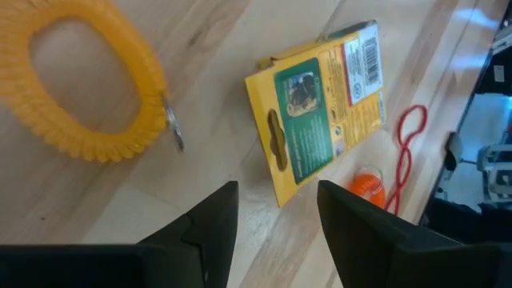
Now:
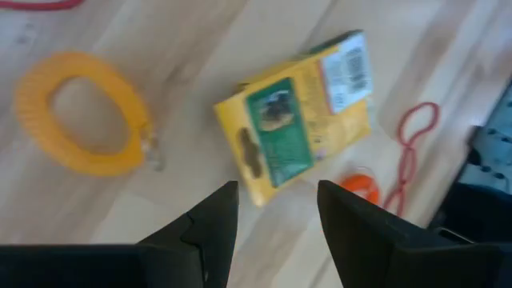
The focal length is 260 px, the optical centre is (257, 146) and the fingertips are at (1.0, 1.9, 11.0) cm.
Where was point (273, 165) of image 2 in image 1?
[297, 157]
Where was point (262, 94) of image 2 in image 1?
[289, 73]
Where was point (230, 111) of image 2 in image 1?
[259, 88]
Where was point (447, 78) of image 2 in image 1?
[432, 84]
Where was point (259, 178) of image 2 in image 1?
[283, 171]
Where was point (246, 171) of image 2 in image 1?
[273, 161]
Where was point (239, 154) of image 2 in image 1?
[267, 139]
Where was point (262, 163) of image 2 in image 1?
[287, 153]
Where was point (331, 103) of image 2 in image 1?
[350, 93]
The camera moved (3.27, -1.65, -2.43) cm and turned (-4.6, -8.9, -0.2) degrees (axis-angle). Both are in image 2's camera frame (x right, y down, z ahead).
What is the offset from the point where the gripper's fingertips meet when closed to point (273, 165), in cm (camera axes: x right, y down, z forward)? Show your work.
Match in image 1: (297, 157)
Lens distortion: small
Without the rotation = (297, 157) rotated by (4.6, 8.9, 0.2) degrees = (340, 136)
Parallax in x = 340 - 273 = 67 px
Pixels from centre = 340 - 257 = 83 px
Depth = (focal length * move right - pixels from centre * move ahead) / parallax = (260 * 3.27 - 83 * (-2.43)) / 67 = (850.2 - (-201.69)) / 67 = 1051.89 / 67 = 15.7 cm
Right of the camera = (x - centre x) * depth / focal length = (273 - 257) * 15.7 / 260 = 1.0 cm
Down from the camera = (y - centre y) * depth / focal length = (165 - 146) * 15.7 / 260 = 1.1 cm
From the fingertips = (right, down, depth) - fingertips = (1.0, 1.1, 15.7) - (1.0, 1.9, 11.0) = (0.0, -0.8, 4.7) cm
Between the fingers? no
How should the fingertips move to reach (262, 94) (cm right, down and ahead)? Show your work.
Match in image 1: (289, 73)
Lens distortion: small
Without the rotation = (289, 73) rotated by (4.6, 8.9, 0.2) degrees = (333, 47)
Parallax in x = 333 - 262 = 71 px
Pixels from centre = 333 - 257 = 76 px
Depth = (focal length * move right - pixels from centre * move ahead) / parallax = (260 * 3.27 - 76 * (-2.43)) / 71 = (850.2 - (-184.68)) / 71 = 1034.88 / 71 = 14.6 cm
Right of the camera = (x - centre x) * depth / focal length = (262 - 257) * 14.6 / 260 = 0.3 cm
Down from the camera = (y - centre y) * depth / focal length = (94 - 146) * 14.6 / 260 = -2.9 cm
From the fingertips = (right, down, depth) - fingertips = (0.3, -2.9, 14.6) - (1.0, 1.9, 11.0) = (-0.7, -4.8, 3.6) cm
Between the fingers? no
